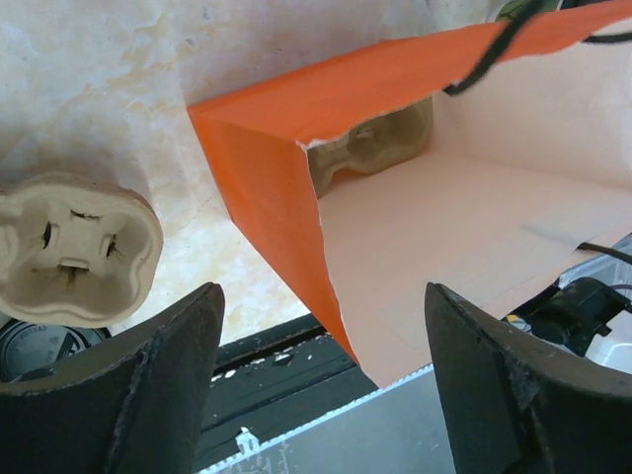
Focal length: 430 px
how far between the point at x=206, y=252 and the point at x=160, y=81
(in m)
0.158 m
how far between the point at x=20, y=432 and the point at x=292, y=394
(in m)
0.487 m
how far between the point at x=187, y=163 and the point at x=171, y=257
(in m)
0.090 m
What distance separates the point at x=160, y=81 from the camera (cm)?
35.0 cm
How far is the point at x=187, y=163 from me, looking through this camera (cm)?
38.0 cm
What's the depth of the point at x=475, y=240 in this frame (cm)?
26.3 cm
